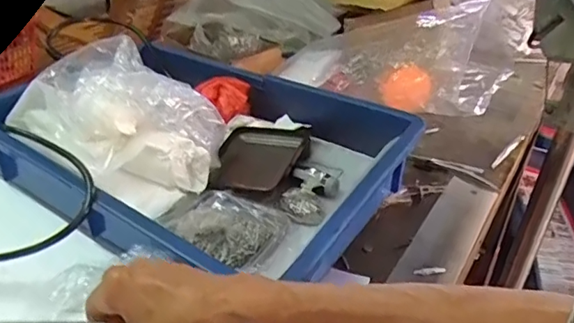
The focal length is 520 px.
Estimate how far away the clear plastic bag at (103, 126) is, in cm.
54.6
